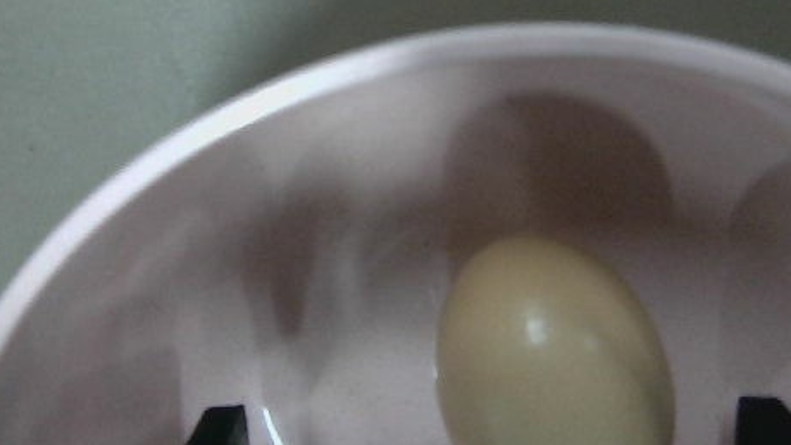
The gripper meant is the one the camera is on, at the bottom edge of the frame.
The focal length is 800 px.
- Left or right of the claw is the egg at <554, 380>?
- Right
